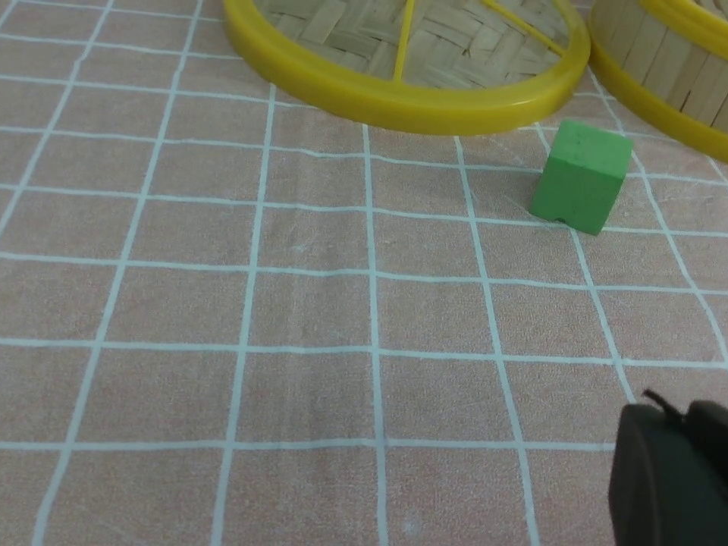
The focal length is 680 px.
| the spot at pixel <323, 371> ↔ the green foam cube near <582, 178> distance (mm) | 139 |
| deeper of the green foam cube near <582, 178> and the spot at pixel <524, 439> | green foam cube near <582, 178> |
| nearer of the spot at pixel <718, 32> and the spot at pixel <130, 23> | spot at pixel <718, 32> |
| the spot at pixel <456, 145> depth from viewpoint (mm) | 339 |
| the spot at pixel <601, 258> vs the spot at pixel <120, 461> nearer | spot at pixel <120, 461> |
